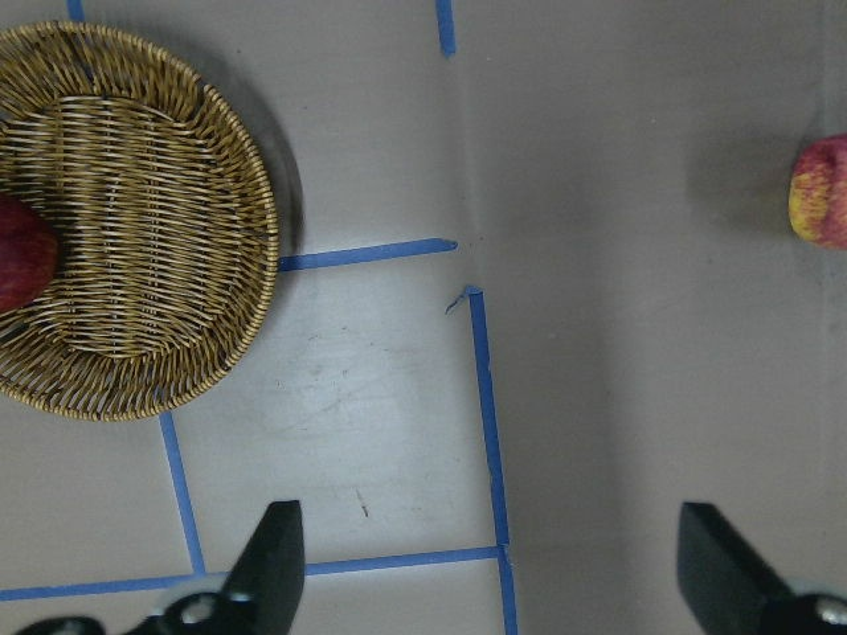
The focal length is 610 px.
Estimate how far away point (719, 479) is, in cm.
44.9
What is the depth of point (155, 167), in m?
0.412
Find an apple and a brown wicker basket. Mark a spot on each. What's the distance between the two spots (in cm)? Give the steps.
Apple: pixel (28, 238), depth ≈ 38.8 cm
Brown wicker basket: pixel (125, 148), depth ≈ 41.0 cm
Gap across the image ≈ 8.1 cm
Depth gap = 41.0 - 38.8 = 2.2 cm
Straight-line distance = sqrt(gap across the image^2 + depth gap^2) = sqrt(8.1^2 + 2.2^2) = 8.4 cm
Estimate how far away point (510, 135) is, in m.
0.406
